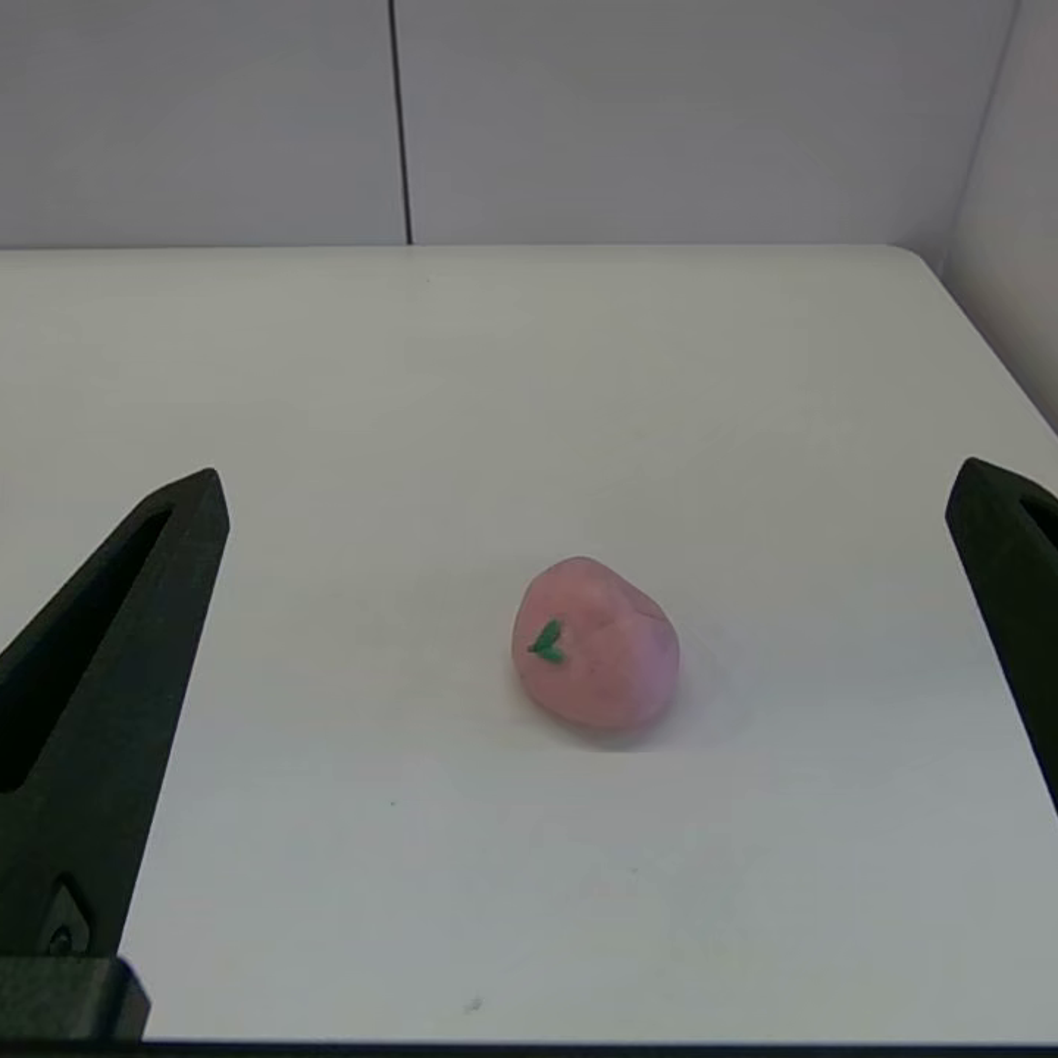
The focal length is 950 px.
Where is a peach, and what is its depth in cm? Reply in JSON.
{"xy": [594, 642], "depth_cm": 33.2}
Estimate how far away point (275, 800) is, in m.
0.335
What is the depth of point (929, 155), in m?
0.648
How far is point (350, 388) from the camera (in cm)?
55.8
